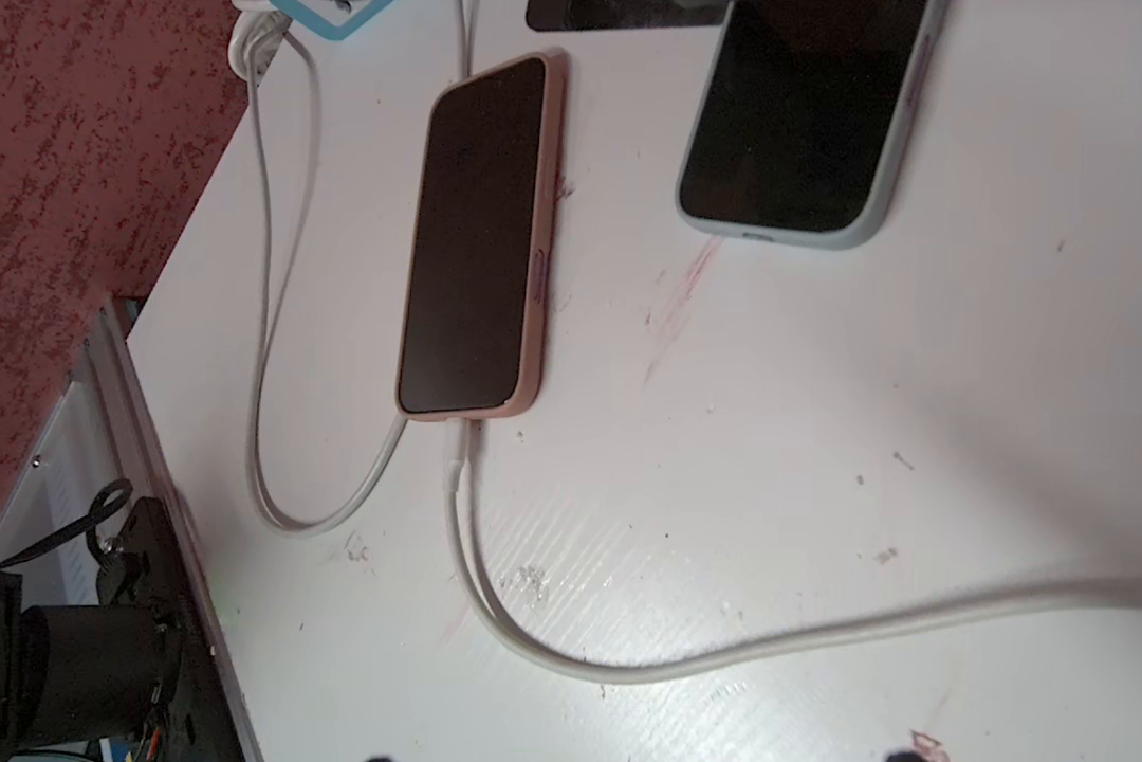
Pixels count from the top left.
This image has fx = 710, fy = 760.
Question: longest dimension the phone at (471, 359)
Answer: 0.148 meters

